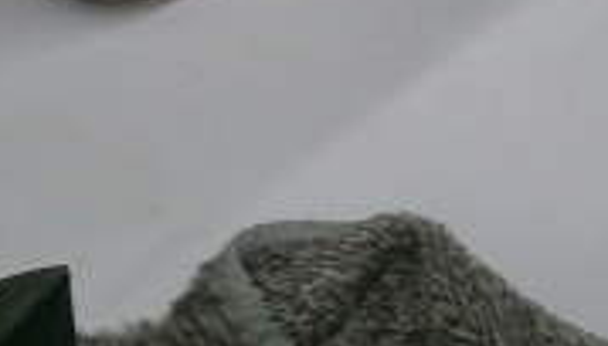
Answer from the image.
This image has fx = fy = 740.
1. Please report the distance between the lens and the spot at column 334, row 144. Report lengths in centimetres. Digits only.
19.6
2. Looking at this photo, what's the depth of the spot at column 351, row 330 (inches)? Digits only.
5.7
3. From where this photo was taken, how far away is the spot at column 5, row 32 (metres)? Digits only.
0.246
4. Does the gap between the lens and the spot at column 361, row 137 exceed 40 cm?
no
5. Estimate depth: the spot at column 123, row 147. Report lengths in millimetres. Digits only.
203
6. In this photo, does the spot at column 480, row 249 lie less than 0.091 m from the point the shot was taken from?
no
